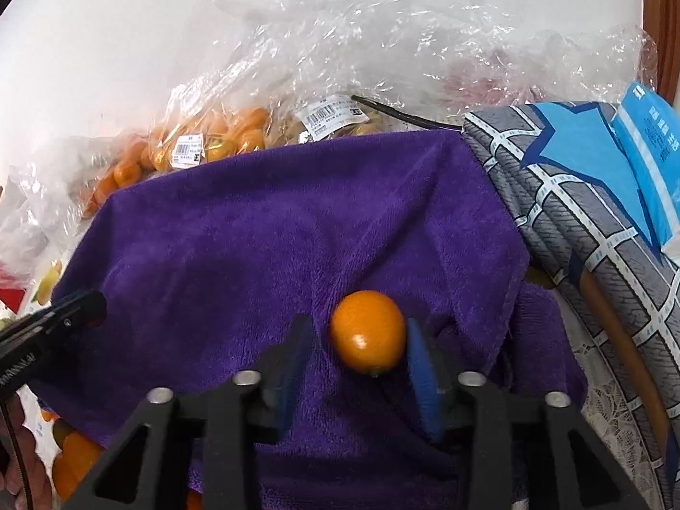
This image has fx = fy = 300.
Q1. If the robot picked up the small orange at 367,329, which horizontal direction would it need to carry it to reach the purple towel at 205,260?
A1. Left.

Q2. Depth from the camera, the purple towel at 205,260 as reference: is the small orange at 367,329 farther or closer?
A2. Closer.

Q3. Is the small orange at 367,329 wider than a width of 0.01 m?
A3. Yes.

